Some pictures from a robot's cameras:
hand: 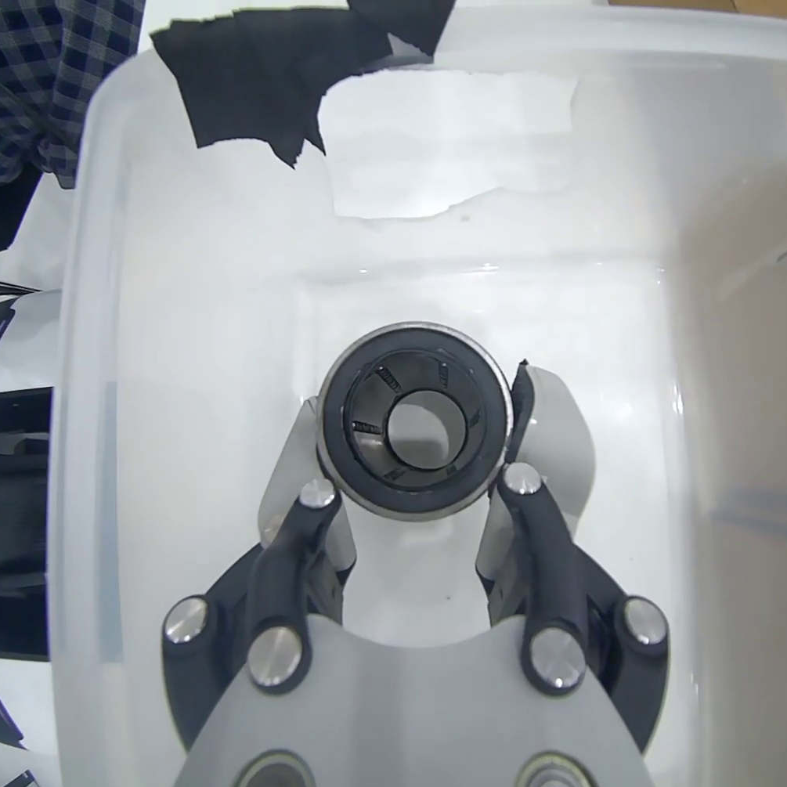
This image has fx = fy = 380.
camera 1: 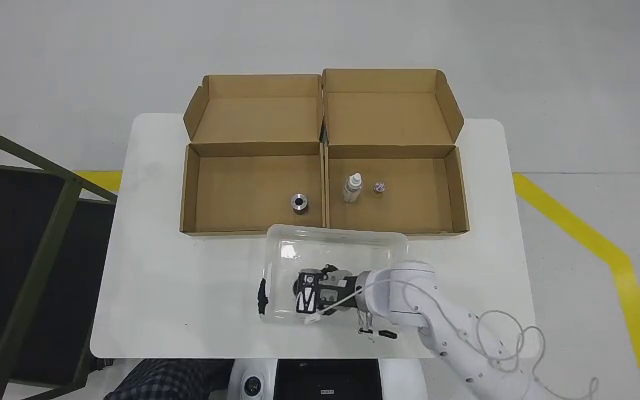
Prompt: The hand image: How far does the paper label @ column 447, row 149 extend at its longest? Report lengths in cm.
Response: 7 centimeters

